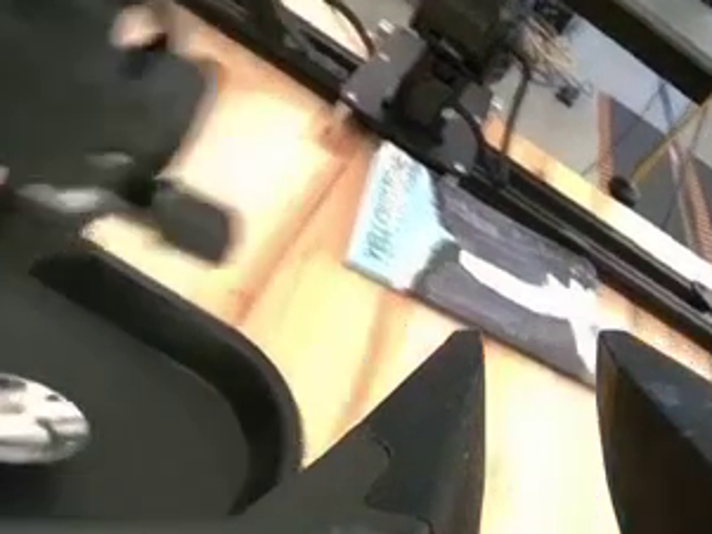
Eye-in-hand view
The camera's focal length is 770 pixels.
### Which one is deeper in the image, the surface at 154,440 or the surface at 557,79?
I think the surface at 557,79.

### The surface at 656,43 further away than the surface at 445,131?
yes

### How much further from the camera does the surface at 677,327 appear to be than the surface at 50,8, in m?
Close to 0.472 m.

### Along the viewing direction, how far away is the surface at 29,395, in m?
I'd say 0.336 m.

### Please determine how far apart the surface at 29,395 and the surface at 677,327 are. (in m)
I get 0.546 m.

